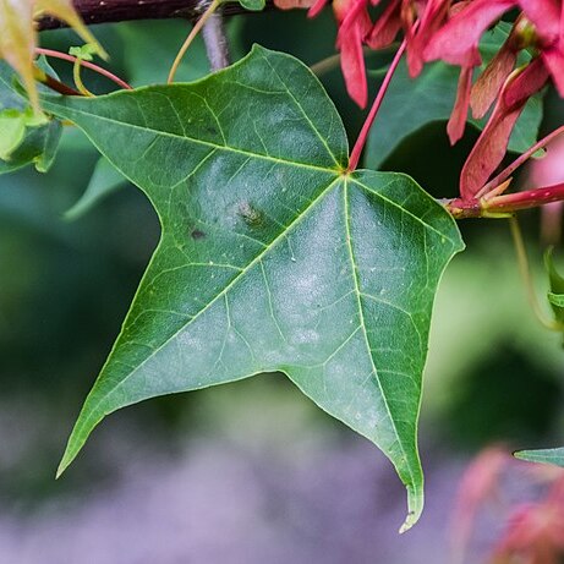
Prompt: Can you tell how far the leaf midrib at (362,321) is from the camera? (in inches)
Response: Close to 11.8 in.

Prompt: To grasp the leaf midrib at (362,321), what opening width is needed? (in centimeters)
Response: The leaf midrib at (362,321): about 0.1 cm.

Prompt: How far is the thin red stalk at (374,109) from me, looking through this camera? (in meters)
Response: Looks like 0.295 m.

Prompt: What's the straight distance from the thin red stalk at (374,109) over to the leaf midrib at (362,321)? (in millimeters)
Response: ~38 mm

